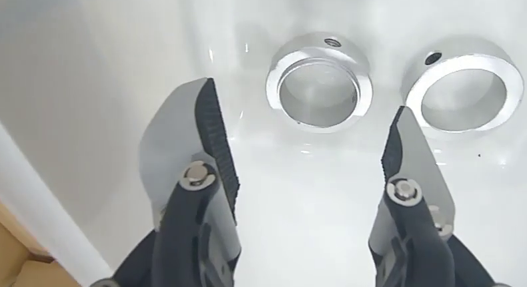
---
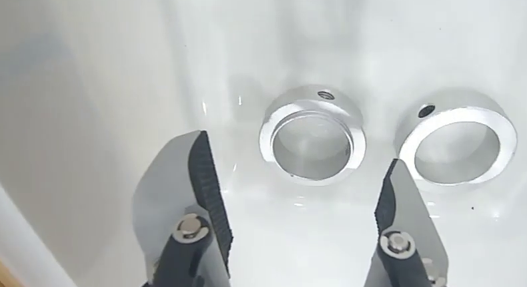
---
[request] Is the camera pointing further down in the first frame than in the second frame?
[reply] Yes.
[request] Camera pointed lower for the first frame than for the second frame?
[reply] Yes.
